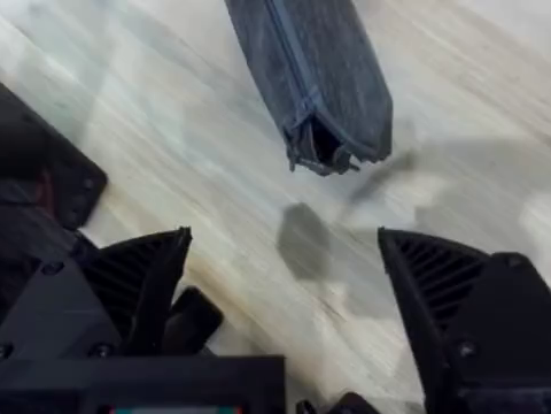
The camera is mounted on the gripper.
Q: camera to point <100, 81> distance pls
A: 40.2 cm
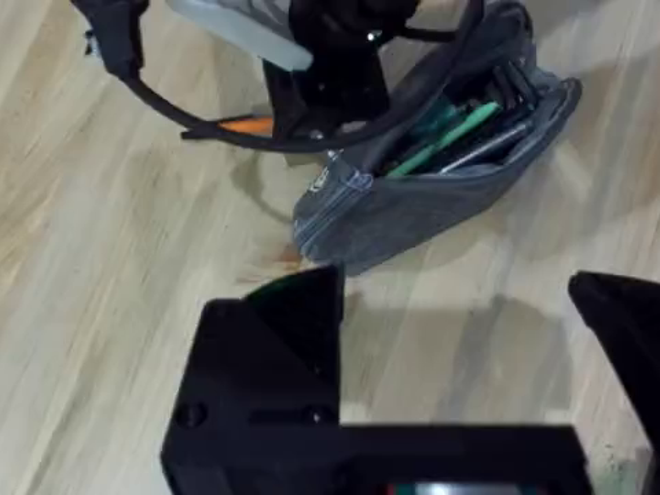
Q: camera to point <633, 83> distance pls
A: 40.0 cm
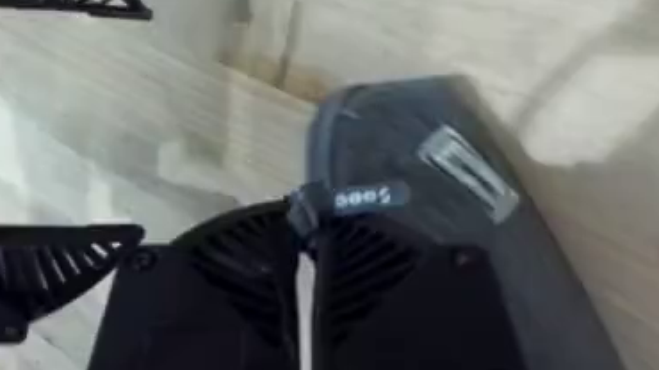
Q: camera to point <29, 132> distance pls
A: 42.4 cm
